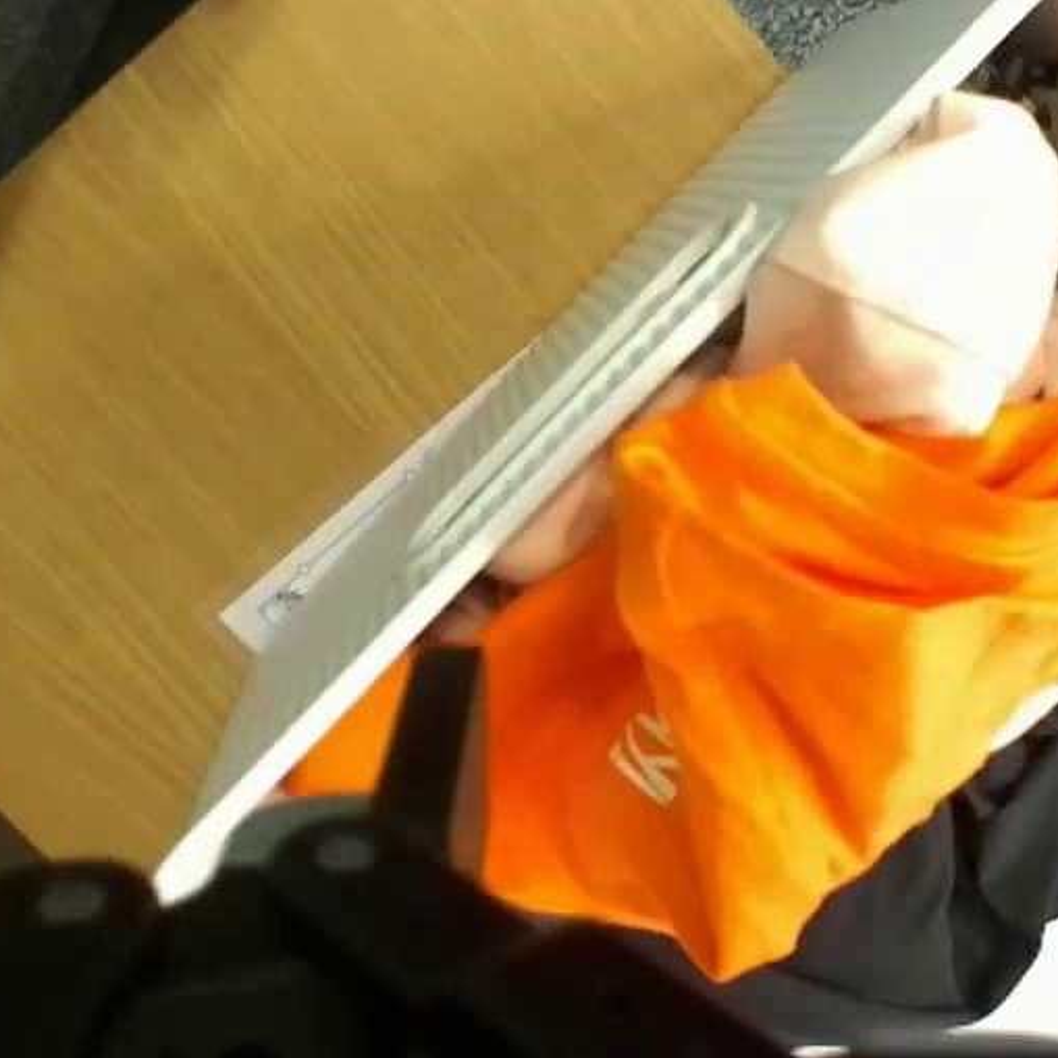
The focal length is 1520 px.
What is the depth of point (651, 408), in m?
0.298
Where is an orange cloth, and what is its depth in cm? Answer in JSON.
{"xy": [759, 674], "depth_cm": 26.6}
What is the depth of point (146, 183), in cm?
42.1
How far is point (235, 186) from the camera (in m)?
0.424
